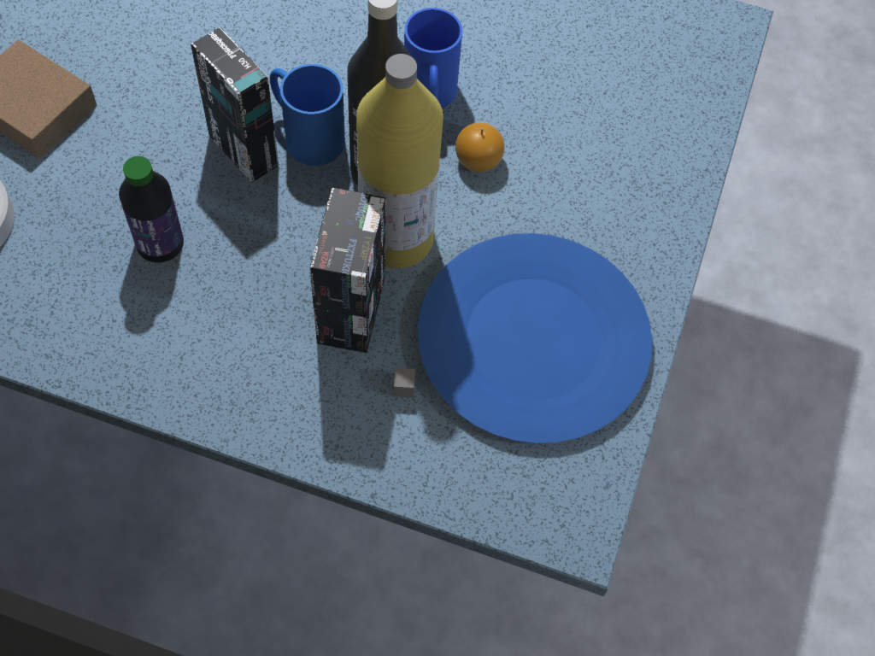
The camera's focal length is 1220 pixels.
How far away does the box at <236, 103> sit from the point where this was shot? Answer in metres.
Answer: 1.35 meters
distance from camera to point <61, 312>? Answer in metres.
Answer: 1.38 meters
Tell me how far into the scene the mug at <436, 63> sits, measured from the camera. Answer in metres.
Answer: 1.45 meters
Straight-line distance, point <335, 298> to the box at <236, 103>? Answer in metres.
Answer: 0.26 meters
From this vantage point, how far off is point <406, 431>? Answer in metres.
Answer: 1.34 meters
